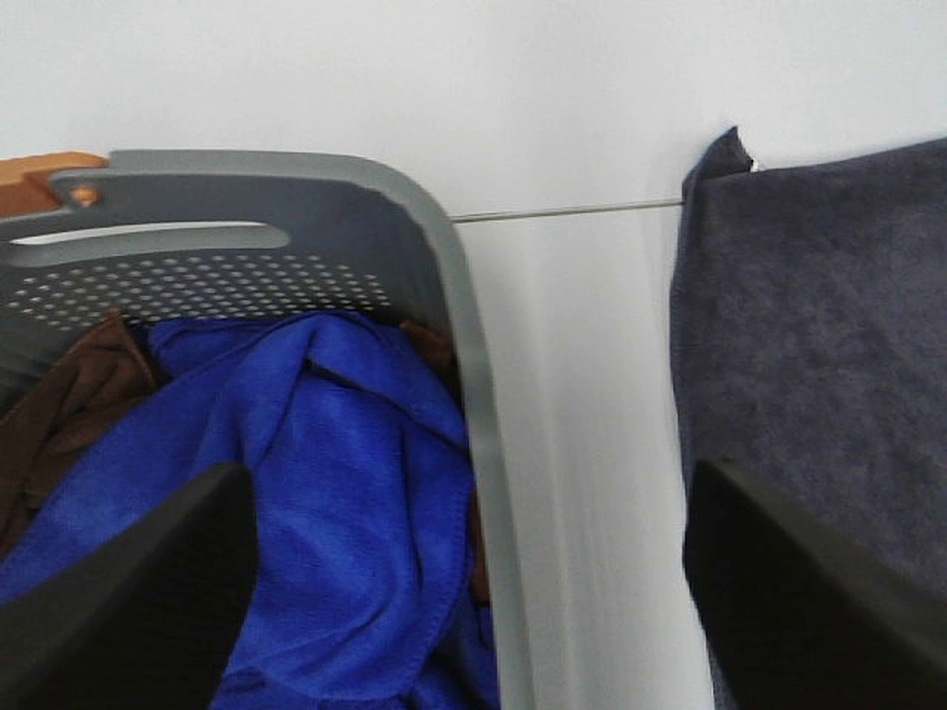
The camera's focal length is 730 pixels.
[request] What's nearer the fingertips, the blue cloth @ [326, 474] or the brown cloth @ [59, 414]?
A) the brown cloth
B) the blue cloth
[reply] B)
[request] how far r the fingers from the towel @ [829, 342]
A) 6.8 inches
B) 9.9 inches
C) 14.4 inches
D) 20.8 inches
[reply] C)
